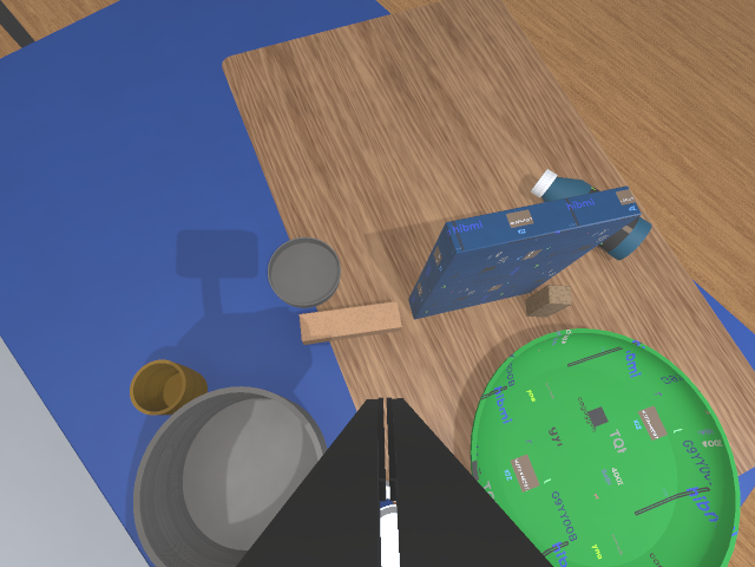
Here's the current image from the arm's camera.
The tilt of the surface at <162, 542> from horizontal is 90°.
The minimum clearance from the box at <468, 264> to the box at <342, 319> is 15 millimetres.
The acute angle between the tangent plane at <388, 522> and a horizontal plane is 1°.
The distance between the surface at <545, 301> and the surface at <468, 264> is 151 millimetres.
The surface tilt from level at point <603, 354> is 33°.
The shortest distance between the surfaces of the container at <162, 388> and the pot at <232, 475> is 10 millimetres.
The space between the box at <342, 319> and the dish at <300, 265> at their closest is 10 millimetres.
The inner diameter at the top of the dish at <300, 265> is 73 millimetres.
